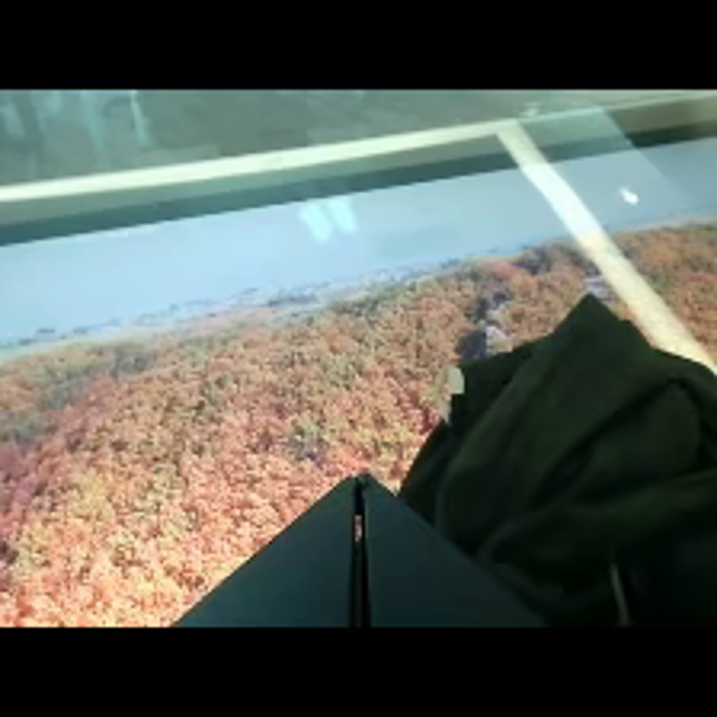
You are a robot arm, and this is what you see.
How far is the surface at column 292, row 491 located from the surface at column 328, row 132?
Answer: 57.2 cm
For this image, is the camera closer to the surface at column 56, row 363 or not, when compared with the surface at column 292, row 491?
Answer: no
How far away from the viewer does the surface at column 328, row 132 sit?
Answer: 102.8 cm
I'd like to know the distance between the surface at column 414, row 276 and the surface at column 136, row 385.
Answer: 31.3 cm
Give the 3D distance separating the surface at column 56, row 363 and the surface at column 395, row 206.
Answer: 42.4 cm
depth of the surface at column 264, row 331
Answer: 77.5 cm
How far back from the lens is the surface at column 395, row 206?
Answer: 91.5 cm
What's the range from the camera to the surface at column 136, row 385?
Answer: 73.8 cm
